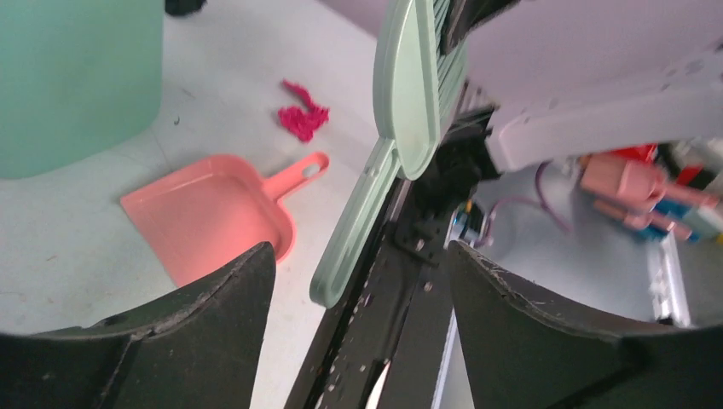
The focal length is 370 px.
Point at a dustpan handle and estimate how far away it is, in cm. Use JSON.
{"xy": [349, 234], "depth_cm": 14.4}
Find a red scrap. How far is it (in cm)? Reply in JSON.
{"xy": [302, 123], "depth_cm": 48.7}
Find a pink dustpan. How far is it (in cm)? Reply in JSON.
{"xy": [206, 212], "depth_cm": 38.8}
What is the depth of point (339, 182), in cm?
48.0
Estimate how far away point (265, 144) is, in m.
0.461
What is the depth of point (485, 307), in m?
0.103
